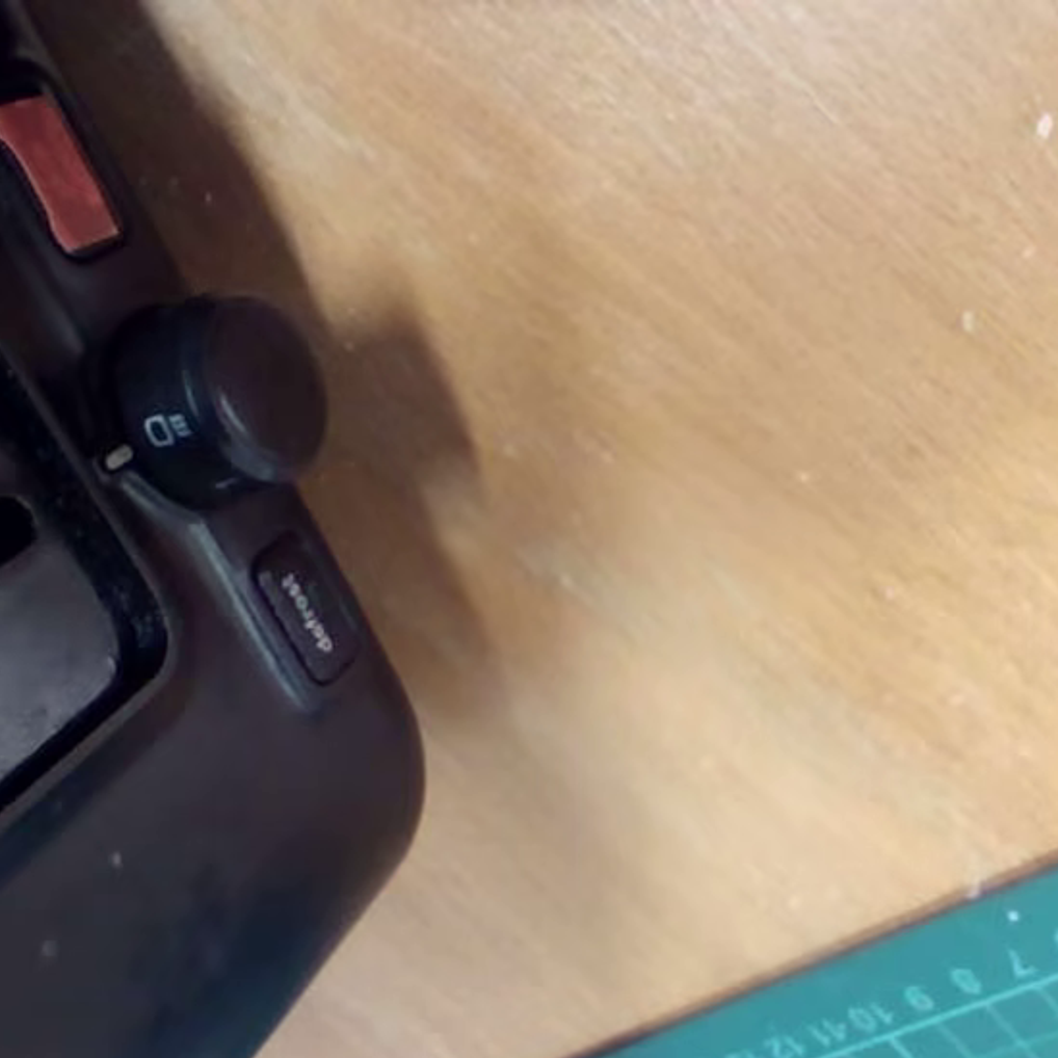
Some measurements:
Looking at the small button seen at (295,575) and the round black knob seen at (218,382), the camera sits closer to the round black knob.
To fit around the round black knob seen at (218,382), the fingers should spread 39 millimeters.
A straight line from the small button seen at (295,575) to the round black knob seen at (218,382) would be 53 millimeters long.
